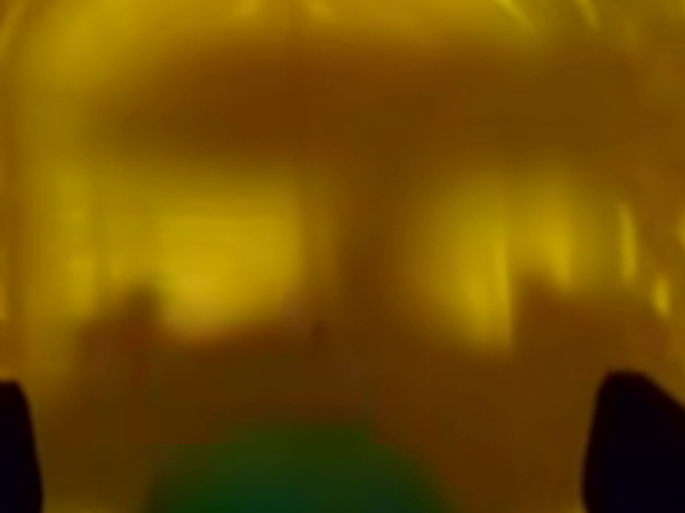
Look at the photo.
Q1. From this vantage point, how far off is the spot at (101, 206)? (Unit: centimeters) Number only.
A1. 21.0

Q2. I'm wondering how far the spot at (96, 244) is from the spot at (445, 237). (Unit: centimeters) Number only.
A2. 7.5

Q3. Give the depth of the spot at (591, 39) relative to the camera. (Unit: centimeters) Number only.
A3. 21.6

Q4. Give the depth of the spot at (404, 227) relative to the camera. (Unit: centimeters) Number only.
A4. 21.8

